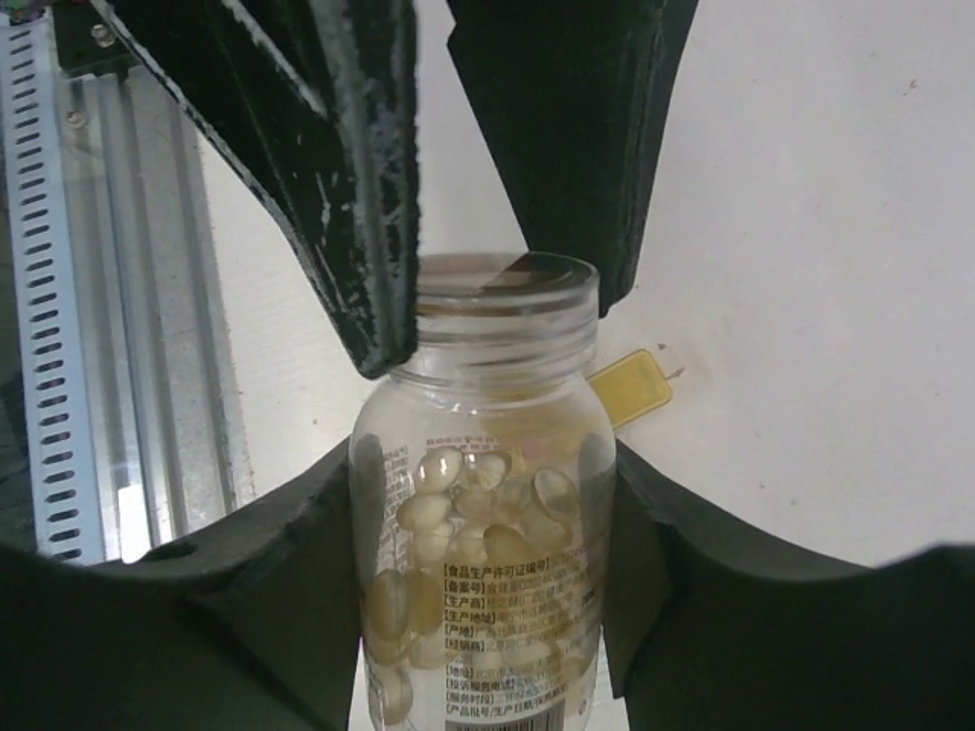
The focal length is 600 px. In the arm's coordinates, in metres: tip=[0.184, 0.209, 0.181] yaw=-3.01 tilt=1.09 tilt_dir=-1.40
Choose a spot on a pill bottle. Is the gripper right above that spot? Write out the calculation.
Pill bottle: at (485, 503)
Where the gripper would land: (484, 439)
Gap right in the image ≈ 0.005 m
Gap up in the image ≈ -0.015 m
Image right, in the arm's axes = (cos(yaw), sin(yaw)) = (cos(-3.01), sin(-3.01)) = (-0.991, -0.131)
Image up, in the arm's axes = (-sin(yaw), cos(yaw)) = (0.131, -0.991)
Move = gap right × image right + gap up × image up = 0.005 × (-0.991, -0.131) + (-0.015) × (0.131, -0.991) = (-0.007, 0.014) m
Target = tip + move = (0.184, 0.209) + (-0.007, 0.014) = (0.177, 0.223) m
Length of the move = √((-0.007)² + 0.014²) = 0.016 m
Lined up (within 0.02 m)? 0.016 < 0.02, so yes
